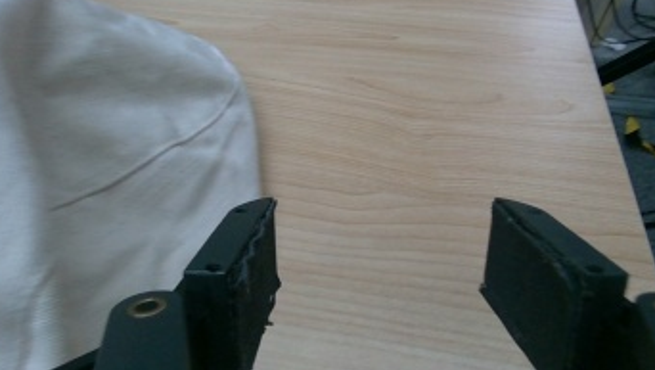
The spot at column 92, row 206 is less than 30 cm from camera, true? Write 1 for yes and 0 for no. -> 1
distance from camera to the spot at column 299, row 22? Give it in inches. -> 13.2
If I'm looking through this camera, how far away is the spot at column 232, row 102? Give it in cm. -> 25.2
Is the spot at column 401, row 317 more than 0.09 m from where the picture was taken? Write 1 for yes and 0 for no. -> 1
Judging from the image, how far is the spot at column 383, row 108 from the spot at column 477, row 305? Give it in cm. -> 13.6
